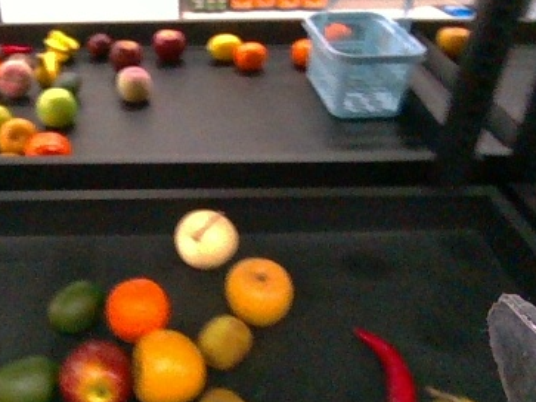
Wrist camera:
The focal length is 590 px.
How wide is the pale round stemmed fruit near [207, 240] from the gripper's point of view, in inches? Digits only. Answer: 3.9
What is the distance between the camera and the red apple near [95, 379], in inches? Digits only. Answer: 26.3
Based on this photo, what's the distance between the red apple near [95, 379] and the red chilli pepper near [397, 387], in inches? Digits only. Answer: 14.3
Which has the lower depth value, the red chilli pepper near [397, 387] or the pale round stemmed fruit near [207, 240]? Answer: red chilli pepper
